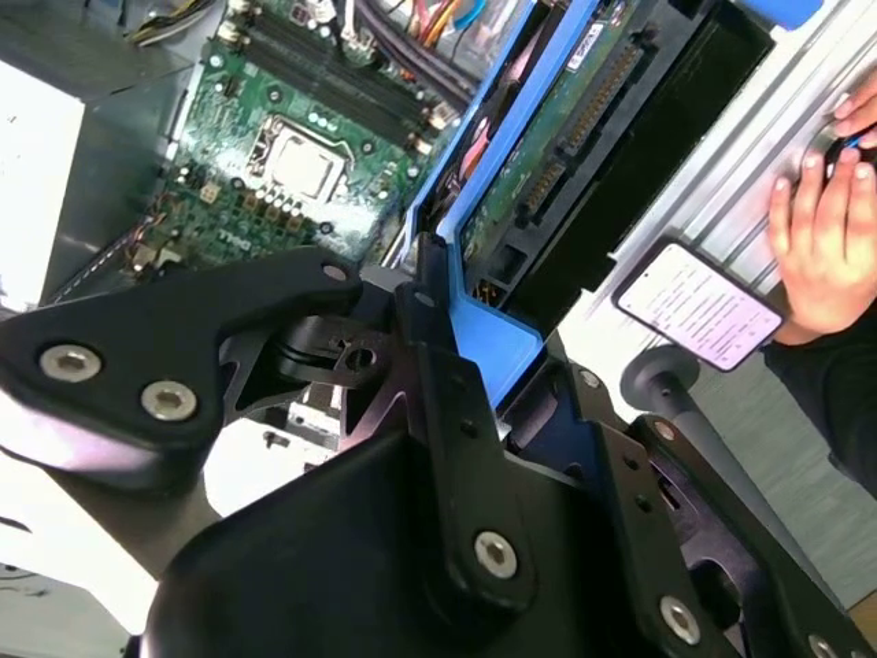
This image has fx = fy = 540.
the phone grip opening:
7.6 centimetres
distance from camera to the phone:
49.1 centimetres
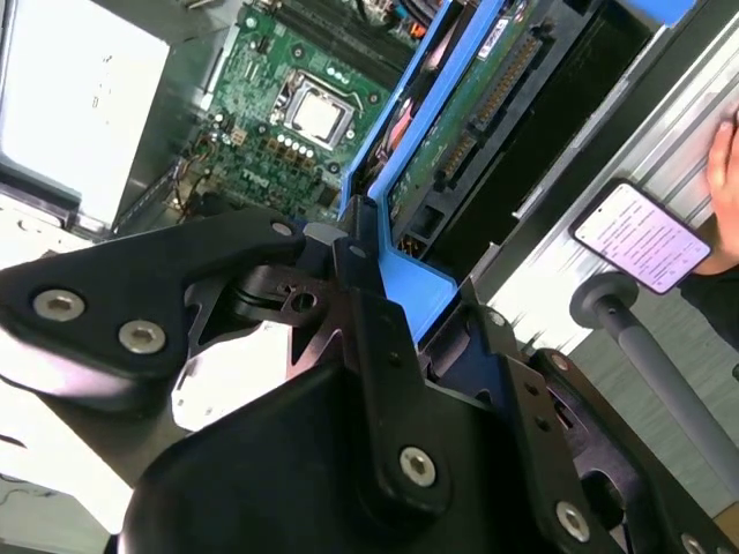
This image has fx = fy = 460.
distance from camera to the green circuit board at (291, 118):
40.8 centimetres
